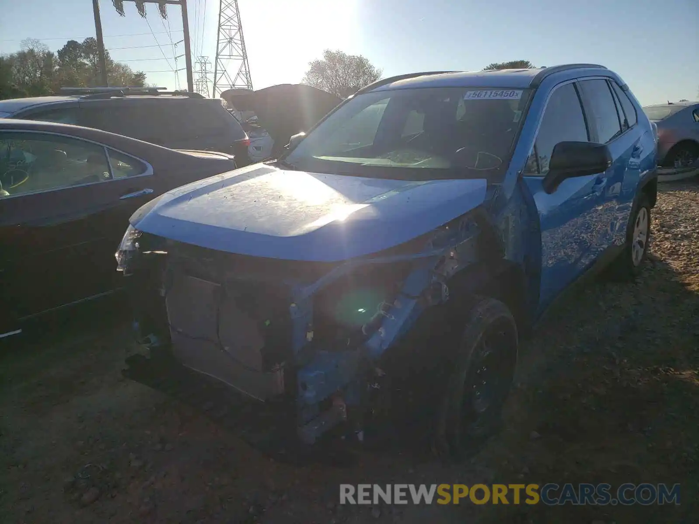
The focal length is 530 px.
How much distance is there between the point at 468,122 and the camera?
10.7 ft

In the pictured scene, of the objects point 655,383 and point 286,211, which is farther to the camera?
point 655,383

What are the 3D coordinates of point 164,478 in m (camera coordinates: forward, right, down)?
(2.56, -0.90, 1.05)

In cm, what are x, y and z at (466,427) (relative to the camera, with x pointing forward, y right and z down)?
(252, 56, 79)

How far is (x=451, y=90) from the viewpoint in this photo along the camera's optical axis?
3.52 metres

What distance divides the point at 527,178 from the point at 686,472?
5.39 ft

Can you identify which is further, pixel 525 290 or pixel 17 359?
pixel 17 359

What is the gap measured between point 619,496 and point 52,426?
297 cm

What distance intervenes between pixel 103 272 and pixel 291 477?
2.18 m

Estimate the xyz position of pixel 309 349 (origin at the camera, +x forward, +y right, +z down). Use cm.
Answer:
(207, -16, 35)

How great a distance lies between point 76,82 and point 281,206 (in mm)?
38627

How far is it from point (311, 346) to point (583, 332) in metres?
2.72

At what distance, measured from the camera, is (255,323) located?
7.22ft

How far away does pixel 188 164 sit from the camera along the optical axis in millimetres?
4688

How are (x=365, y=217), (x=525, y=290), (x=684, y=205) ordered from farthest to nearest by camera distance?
(x=684, y=205) → (x=525, y=290) → (x=365, y=217)

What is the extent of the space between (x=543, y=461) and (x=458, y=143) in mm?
1826

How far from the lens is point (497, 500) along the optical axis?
242cm

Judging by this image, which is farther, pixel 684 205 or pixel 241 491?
pixel 684 205

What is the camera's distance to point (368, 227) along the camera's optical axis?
2.19m

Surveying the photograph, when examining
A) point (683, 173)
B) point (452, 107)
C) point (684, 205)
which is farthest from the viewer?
point (683, 173)

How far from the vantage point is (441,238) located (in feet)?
7.88

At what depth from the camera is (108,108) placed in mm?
6195

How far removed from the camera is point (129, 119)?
6387 mm
